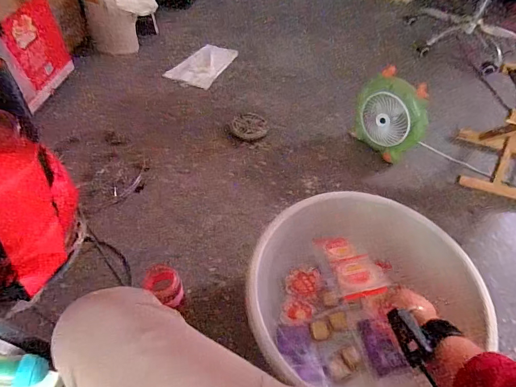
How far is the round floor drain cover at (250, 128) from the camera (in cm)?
128.8
